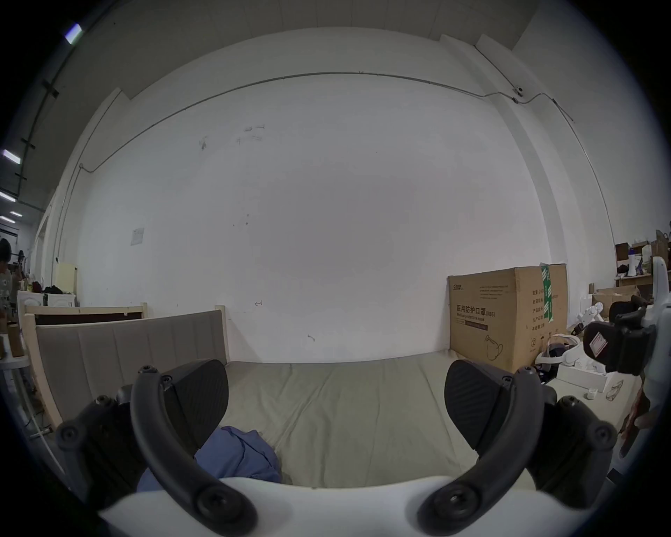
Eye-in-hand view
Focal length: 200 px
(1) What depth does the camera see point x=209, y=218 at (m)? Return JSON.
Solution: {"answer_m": 1.28}
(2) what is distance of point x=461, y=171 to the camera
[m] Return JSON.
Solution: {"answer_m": 1.30}
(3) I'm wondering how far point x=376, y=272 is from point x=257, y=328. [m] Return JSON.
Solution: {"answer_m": 0.85}
